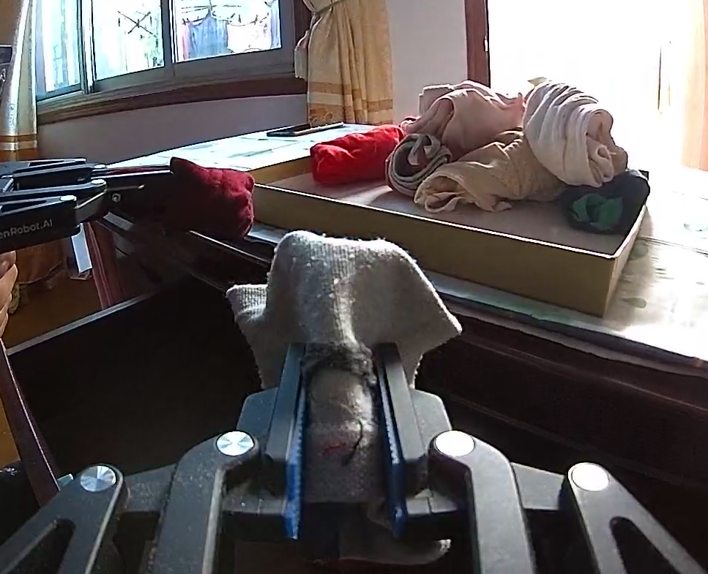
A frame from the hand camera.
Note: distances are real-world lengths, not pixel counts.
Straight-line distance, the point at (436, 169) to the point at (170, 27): 166.3cm.
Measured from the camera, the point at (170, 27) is 145.6cm away.
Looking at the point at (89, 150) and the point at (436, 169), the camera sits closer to the point at (436, 169).
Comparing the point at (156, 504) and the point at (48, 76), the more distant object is the point at (48, 76).
